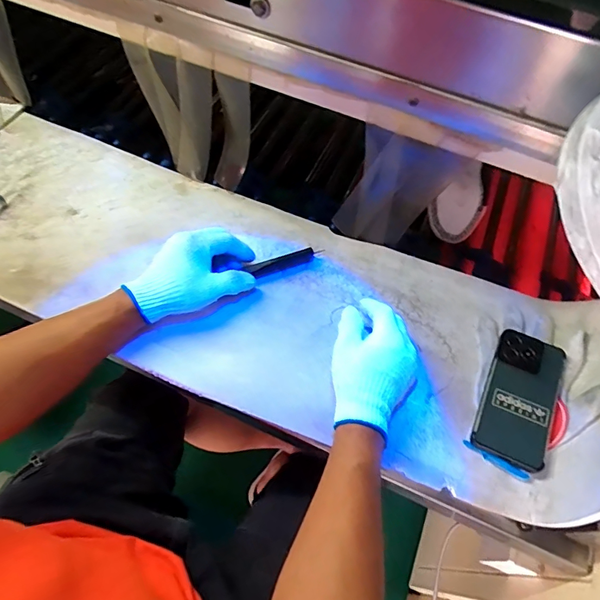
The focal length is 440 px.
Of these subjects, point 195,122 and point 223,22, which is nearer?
point 223,22

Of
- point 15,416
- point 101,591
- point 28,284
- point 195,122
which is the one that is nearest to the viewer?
point 101,591

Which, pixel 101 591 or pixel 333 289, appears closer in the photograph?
pixel 101 591

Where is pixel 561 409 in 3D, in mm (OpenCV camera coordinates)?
(308, 129, 513)

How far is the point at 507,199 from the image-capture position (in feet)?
2.450

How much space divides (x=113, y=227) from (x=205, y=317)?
20.3 centimetres

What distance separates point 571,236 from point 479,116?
0.188m

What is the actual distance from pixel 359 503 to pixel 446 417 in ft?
0.565

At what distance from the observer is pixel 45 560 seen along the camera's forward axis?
35.8 centimetres

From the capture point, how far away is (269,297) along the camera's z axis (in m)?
0.603

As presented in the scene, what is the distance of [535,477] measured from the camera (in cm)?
48.6

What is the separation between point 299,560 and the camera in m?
0.398

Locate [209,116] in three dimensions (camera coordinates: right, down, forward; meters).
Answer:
(-0.129, -0.261, 0.620)

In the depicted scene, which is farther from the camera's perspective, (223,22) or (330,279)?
(330,279)

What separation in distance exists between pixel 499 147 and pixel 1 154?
708 mm

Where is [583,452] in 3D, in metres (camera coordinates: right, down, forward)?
(0.312, 0.168, 0.479)

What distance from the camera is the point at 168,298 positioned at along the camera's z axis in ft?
1.717

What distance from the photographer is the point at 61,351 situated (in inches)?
18.33

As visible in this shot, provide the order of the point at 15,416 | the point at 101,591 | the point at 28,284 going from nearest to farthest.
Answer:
the point at 101,591 < the point at 15,416 < the point at 28,284

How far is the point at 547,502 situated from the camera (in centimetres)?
46.6

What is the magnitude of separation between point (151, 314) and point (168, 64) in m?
0.326

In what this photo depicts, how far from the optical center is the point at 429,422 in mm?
522

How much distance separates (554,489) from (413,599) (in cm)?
73.9
